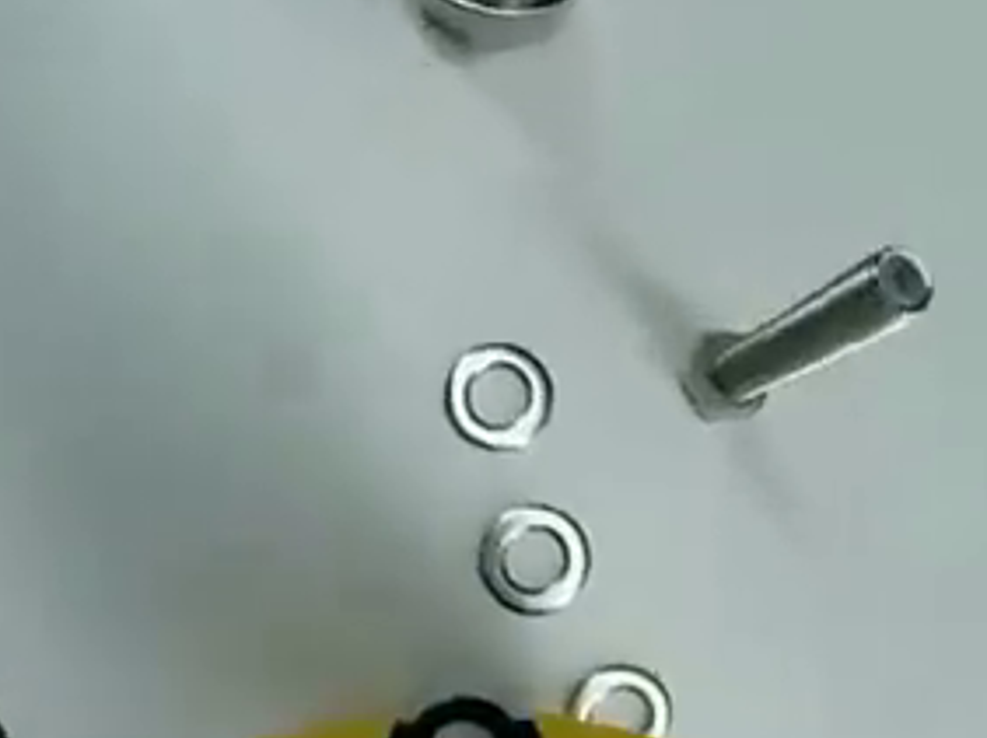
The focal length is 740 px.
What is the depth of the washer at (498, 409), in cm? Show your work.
Real size: about 1.9 cm
Edge pixels: (498, 344), (498, 449)
Size in pixels = 449 - 344 = 105 px
Depth = focal length * real size / size in pixels = 740 * 1.9 / 105 = 13.4 cm
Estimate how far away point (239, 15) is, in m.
0.15
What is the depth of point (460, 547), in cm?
13.1
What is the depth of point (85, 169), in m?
0.14
